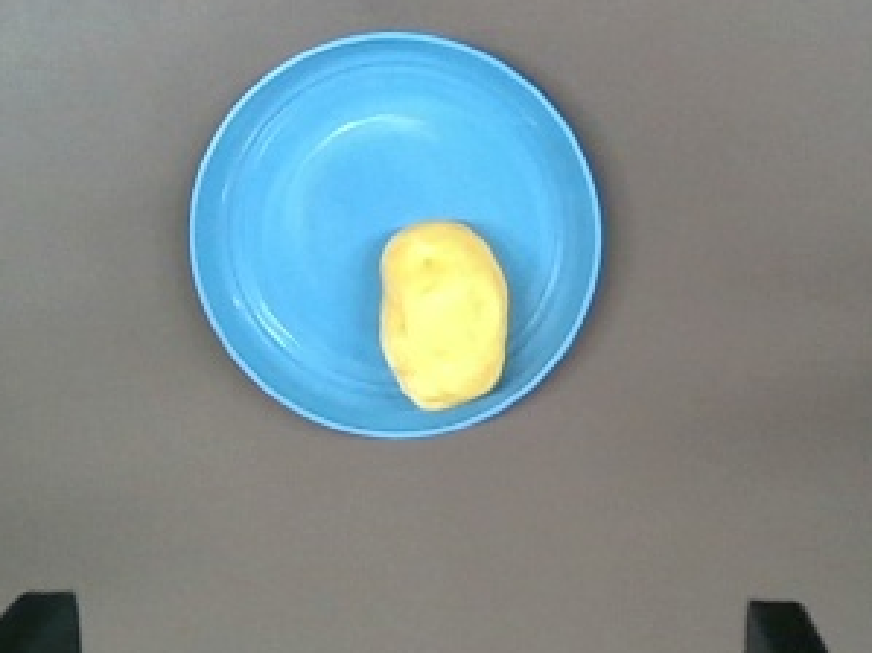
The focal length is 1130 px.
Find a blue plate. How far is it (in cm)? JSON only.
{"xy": [368, 135], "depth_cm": 55.7}
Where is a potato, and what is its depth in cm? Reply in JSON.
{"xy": [441, 278], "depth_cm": 52.6}
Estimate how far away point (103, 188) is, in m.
0.57
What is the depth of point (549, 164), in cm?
55.1
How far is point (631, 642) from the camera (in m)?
0.59
